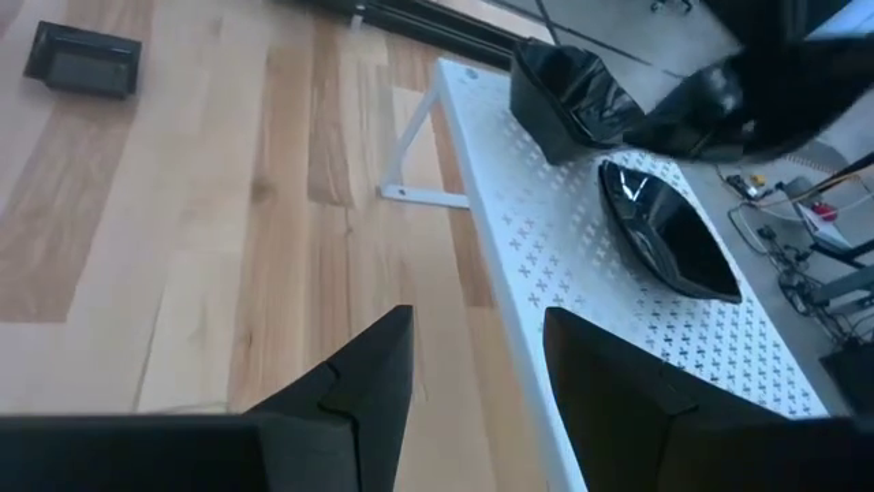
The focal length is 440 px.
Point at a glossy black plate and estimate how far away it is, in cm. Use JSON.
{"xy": [657, 224], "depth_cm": 27.7}
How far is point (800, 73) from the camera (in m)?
0.205
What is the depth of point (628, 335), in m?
0.237
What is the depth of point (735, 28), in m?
0.218
